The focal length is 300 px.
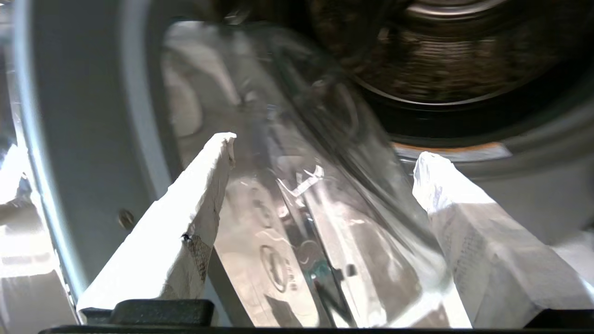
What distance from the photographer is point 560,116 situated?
41.3 cm

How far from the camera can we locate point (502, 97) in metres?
0.49

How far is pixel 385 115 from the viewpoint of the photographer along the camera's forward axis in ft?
2.00

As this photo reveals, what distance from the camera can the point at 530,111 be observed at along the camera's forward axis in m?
0.44
